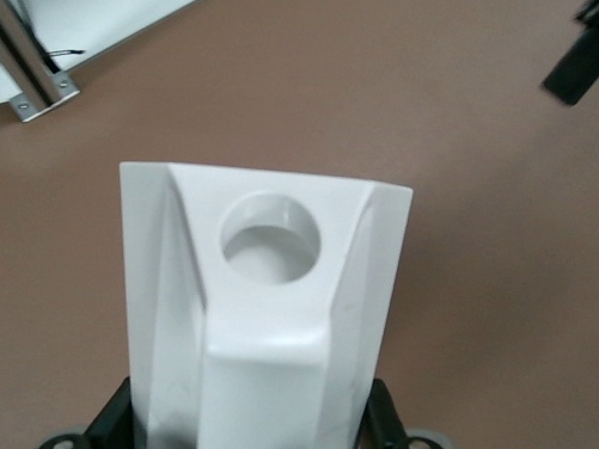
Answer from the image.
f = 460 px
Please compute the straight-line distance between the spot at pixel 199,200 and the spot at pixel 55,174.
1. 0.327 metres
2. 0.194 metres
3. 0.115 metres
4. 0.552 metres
4
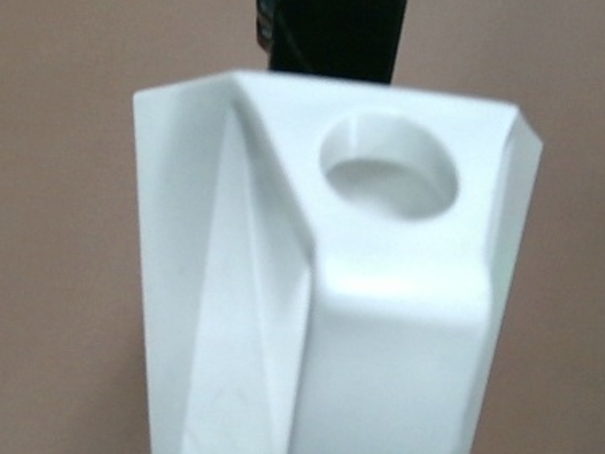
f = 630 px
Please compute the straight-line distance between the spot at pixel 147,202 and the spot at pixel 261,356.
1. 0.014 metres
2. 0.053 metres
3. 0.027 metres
2
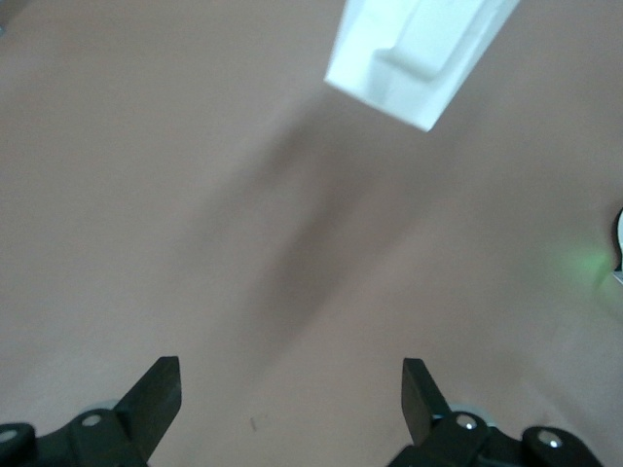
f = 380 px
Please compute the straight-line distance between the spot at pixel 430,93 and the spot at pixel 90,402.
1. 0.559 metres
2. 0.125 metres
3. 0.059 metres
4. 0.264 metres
1
